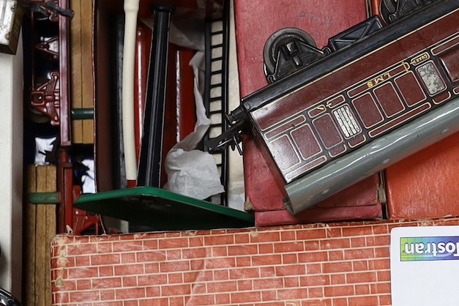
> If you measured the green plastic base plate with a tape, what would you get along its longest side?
0.104 metres.
